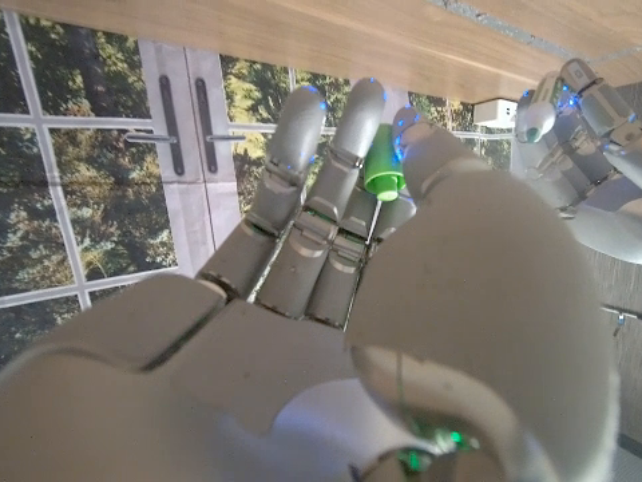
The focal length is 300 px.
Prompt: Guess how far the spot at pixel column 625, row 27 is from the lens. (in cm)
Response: about 35.5 centimeters

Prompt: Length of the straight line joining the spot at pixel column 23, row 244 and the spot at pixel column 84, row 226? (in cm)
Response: about 6.2 centimeters

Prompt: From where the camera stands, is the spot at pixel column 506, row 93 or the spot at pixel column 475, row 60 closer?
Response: the spot at pixel column 475, row 60

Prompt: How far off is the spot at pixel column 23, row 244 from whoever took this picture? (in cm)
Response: about 41.9 centimeters

